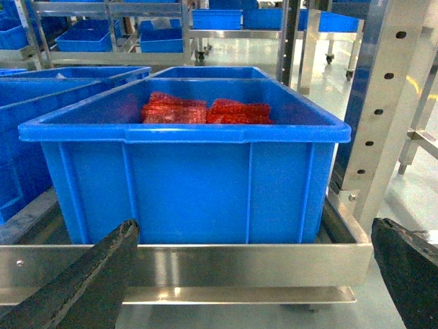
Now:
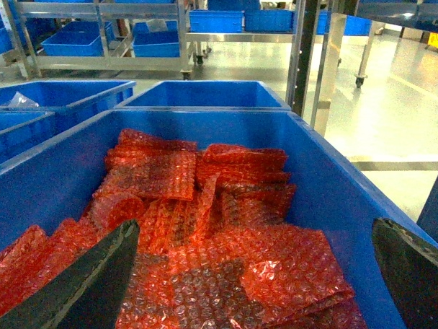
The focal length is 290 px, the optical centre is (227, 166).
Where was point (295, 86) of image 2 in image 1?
[282, 69]
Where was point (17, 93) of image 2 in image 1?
[59, 73]
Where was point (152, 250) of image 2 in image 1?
hidden
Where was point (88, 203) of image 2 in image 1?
hidden
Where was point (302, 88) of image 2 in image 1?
[287, 70]
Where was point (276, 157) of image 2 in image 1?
[263, 109]
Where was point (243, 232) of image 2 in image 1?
hidden
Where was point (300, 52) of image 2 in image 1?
[286, 41]
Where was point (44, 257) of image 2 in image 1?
hidden
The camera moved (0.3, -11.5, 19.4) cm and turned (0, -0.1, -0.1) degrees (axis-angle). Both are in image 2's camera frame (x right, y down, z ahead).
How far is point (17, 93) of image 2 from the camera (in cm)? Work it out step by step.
In image 1: (59, 73)
Lens distortion: small
With the camera's turn undone = (59, 73) rotated by (0, 0.1, 0.1) degrees = (60, 73)
Parallax in x = 60 - 17 = 43 px
Pixels from centre = 60 - 227 = -167 px
Depth = (focal length × move right - pixels from centre × move ahead) / parallax = (290 × 0.3 - (-167) × 19.4) / 43 = (87 - (-3239.8)) / 43 = 3326.8 / 43 = 77.4 cm
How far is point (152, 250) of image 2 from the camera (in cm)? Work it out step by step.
In image 1: hidden, so can't triangulate
Estimated depth ≈ 29.3 cm
